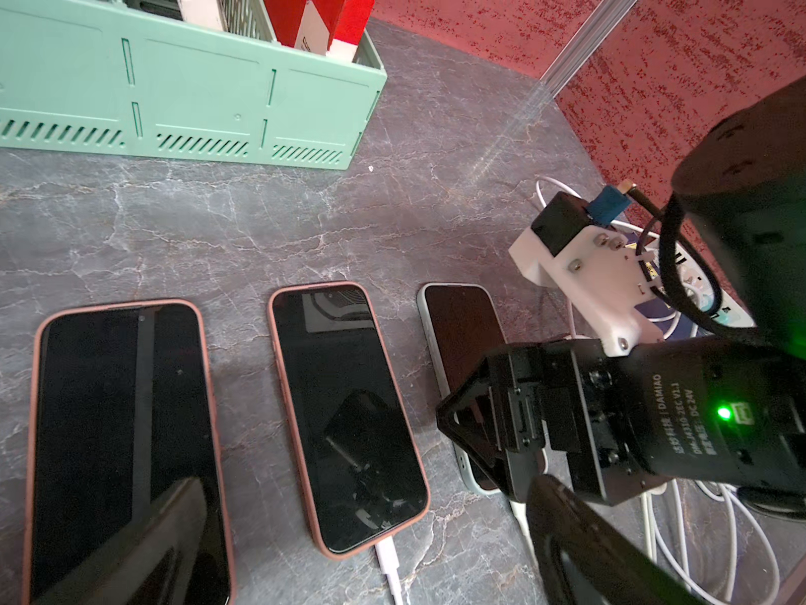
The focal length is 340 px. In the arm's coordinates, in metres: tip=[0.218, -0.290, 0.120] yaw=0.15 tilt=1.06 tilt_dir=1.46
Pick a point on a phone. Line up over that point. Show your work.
Phone: pixel (356, 455)
Spot straight below the gripper: (280, 502)
Offset right in the image ≈ 0.041 m
Offset up in the image ≈ 0.023 m
Image right, in the arm's axes = (cos(yaw), sin(yaw)) = (cos(0.15), sin(0.15)) = (0.989, 0.149)
Image up, in the arm's axes = (-sin(yaw), cos(yaw)) = (-0.149, 0.989)
Move = offset right × image right + offset up × image up = 0.041 × (0.989, 0.149) + 0.023 × (-0.149, 0.989) = (0.037, 0.029) m
Goal = tip + move = (0.218, -0.290) + (0.037, 0.029) = (0.255, -0.261) m
Length of the move = √(0.037² + 0.029²) = 0.047 m
Lined up before the move (within 0.02 m)? 0.047 ≥ 0.02, so no
